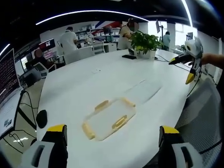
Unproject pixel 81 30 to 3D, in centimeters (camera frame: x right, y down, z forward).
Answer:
(-222.8, -397.2, 471.9)

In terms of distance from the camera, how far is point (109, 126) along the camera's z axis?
0.237 meters

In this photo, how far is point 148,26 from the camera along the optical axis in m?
4.545

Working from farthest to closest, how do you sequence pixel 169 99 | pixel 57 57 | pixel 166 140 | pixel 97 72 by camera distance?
pixel 57 57, pixel 97 72, pixel 169 99, pixel 166 140

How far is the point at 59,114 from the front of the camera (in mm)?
283

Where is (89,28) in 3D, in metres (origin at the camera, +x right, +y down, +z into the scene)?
(-1.645, -4.155, 4.907)

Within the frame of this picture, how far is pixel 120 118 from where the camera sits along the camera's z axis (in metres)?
0.223

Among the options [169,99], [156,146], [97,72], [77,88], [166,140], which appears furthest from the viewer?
[97,72]

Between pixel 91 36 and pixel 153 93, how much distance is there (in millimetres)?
5513

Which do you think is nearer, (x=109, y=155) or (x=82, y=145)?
(x=109, y=155)

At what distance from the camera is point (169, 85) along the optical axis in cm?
38.9

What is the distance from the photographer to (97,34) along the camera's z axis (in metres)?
4.956

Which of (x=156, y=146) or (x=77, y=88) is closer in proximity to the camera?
(x=156, y=146)

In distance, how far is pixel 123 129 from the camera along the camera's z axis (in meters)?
0.223

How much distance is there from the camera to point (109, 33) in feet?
13.214

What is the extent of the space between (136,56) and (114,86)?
0.653m

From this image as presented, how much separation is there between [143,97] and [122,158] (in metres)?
0.259

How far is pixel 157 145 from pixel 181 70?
736 mm

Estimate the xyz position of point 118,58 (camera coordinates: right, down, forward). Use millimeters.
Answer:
(68, -292, 890)

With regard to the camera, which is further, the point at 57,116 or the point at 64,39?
the point at 64,39

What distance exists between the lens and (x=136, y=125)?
22.9 cm

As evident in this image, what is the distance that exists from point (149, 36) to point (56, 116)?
983 mm

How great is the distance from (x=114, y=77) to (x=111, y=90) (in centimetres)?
13.6
